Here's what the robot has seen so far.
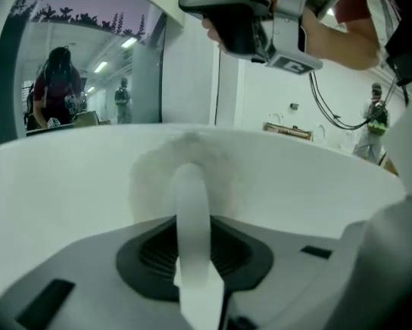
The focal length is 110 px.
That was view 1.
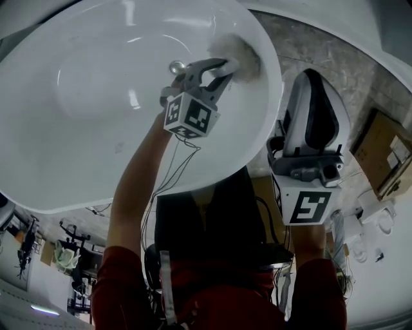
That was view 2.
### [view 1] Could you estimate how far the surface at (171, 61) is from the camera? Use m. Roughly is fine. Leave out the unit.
0.5

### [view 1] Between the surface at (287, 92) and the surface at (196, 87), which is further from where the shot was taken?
surface at (287, 92)

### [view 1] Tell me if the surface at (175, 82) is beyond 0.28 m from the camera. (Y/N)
Y

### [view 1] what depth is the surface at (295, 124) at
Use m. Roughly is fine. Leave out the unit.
2.1

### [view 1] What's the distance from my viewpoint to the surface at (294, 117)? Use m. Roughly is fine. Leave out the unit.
2.1

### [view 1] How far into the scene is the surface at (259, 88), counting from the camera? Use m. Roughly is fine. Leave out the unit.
2.1

